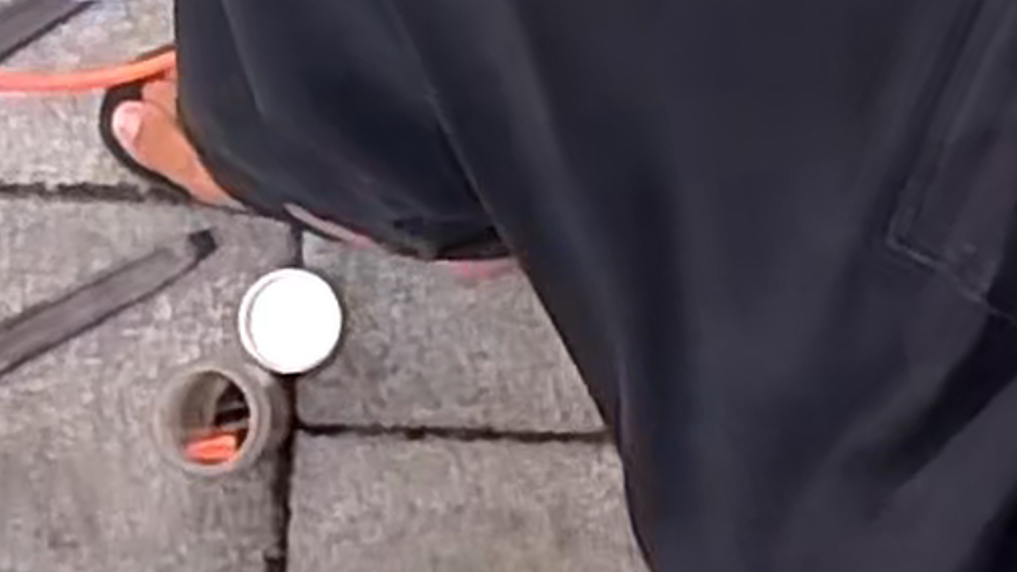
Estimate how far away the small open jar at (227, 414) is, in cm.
83.4
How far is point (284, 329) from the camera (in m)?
0.88
